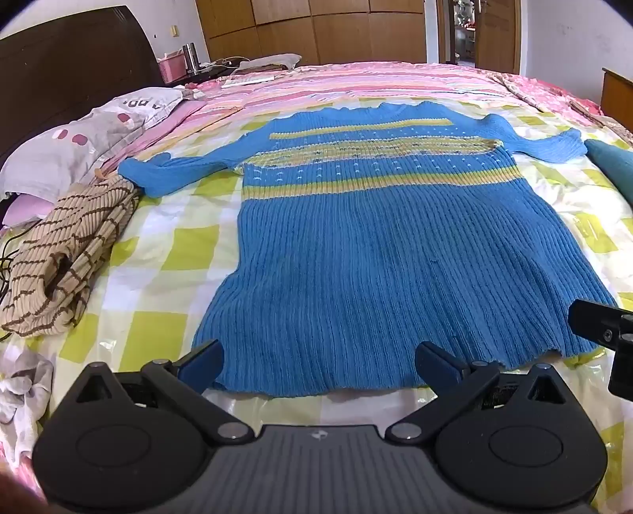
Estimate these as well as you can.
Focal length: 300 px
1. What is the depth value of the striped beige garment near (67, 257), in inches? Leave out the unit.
9.1
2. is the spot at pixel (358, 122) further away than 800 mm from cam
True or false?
False
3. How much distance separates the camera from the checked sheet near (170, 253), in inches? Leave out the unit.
10.8
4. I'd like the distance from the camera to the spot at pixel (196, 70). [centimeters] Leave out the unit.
121.8
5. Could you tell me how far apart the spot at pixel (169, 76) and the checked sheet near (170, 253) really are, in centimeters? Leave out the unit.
146.8
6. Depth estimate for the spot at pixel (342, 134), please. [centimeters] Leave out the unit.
39.2
